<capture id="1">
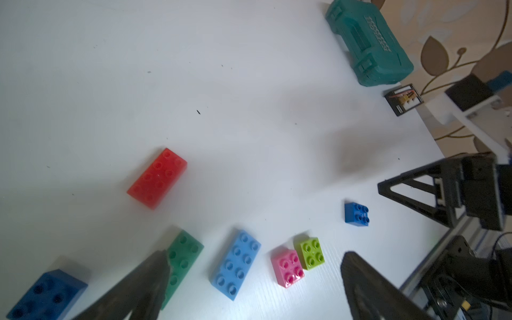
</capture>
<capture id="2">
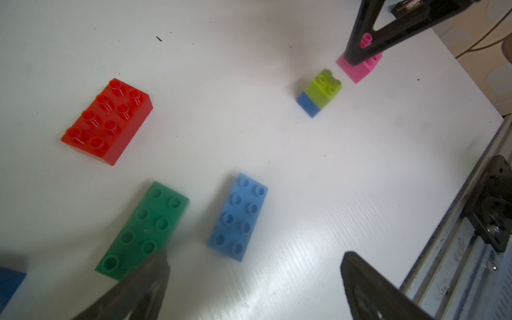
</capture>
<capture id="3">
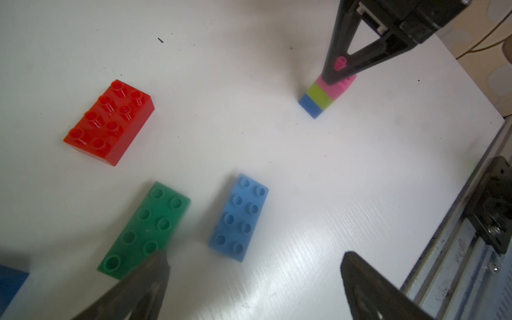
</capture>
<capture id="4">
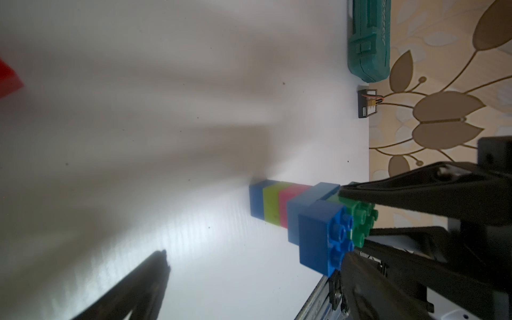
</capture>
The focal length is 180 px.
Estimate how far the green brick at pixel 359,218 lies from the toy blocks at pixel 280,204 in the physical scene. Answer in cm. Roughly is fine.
approx. 6 cm
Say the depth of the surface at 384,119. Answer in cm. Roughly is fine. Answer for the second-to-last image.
approx. 28 cm
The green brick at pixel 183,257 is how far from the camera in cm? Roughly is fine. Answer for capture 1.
approx. 19 cm
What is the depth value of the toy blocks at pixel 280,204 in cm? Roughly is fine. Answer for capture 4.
approx. 16 cm
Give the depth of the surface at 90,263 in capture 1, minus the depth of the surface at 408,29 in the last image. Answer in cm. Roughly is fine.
-34 cm
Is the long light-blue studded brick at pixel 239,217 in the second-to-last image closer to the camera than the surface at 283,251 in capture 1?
yes
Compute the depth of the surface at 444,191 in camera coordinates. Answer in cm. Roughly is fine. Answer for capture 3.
approx. 27 cm
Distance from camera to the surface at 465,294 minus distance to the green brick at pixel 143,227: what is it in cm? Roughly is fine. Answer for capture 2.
approx. 10 cm
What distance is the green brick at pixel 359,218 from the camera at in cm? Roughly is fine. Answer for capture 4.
approx. 13 cm
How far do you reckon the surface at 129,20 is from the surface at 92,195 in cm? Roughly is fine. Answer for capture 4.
approx. 10 cm
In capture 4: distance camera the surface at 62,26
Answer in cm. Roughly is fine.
approx. 9 cm
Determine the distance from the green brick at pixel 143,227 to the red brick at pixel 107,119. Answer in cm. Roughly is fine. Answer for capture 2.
approx. 8 cm
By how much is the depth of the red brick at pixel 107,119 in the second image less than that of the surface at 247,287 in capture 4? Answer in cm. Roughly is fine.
5 cm
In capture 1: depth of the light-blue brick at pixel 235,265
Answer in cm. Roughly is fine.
approx. 21 cm
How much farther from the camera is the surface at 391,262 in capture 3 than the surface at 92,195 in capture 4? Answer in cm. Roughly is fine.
11 cm
